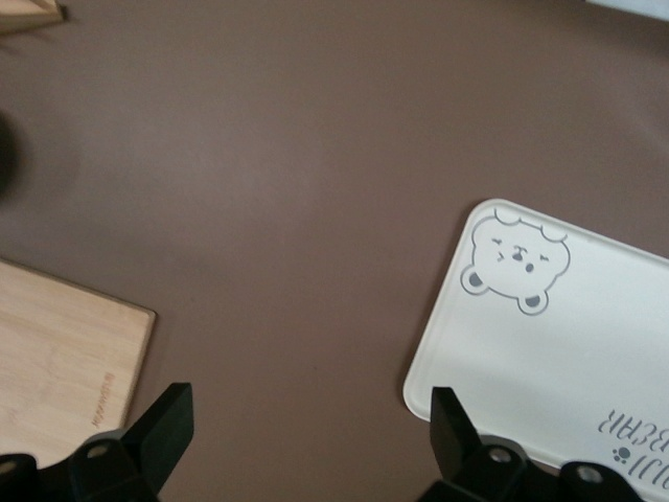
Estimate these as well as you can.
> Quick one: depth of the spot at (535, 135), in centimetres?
45.9 centimetres
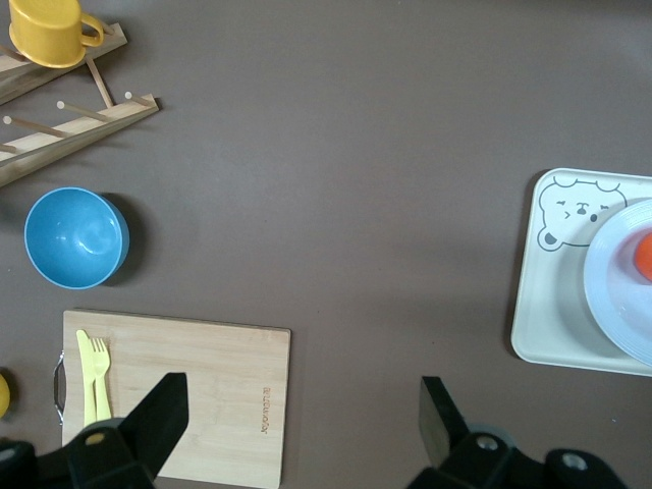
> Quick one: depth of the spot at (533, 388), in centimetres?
55.5 centimetres
